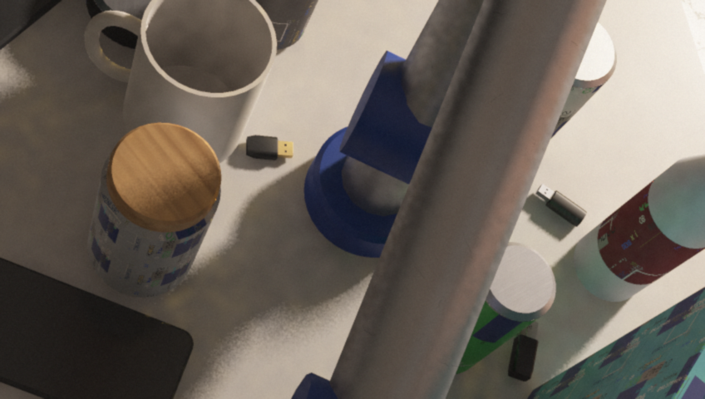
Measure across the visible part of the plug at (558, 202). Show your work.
Real span: about 4.2 cm
Edges: (537, 188), (582, 219)
Apparent span = sqrt((582 - 537)^2 + (219 - 188)^2) = 55 px
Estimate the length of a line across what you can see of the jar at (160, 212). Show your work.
Real span: about 7.1 cm
Edges: (99, 186), (206, 233)
Apparent span = sqrt((206 - 99)^2 + (233 - 186)^2) = 117 px
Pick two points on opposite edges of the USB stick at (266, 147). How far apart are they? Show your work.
Real span: about 3.5 cm
Edges: (246, 145), (292, 150)
Apparent span = sqrt((292 - 246)^2 + (150 - 145)^2) = 46 px
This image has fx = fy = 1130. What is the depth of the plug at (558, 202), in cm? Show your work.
Depth = focal length * real span / apparent span = 1130 * 4.2 / 55 = 86.3 cm
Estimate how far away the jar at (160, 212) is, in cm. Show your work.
Depth = focal length * real span / apparent span = 1130 * 7.1 / 117 = 68.6 cm
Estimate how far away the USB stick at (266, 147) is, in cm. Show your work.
Depth = focal length * real span / apparent span = 1130 * 3.5 / 46 = 86.0 cm
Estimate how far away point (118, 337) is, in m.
0.75
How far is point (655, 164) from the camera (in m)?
0.95
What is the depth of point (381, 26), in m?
0.92
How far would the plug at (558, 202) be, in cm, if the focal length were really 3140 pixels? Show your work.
Depth = focal length * real span / apparent span = 3140 * 4.2 / 55 = 239.8 cm
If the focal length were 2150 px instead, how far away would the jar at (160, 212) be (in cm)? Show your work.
Depth = focal length * real span / apparent span = 2150 * 7.1 / 117 = 130.5 cm
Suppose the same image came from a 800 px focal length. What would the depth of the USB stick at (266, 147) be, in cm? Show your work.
Depth = focal length * real span / apparent span = 800 * 3.5 / 46 = 60.9 cm
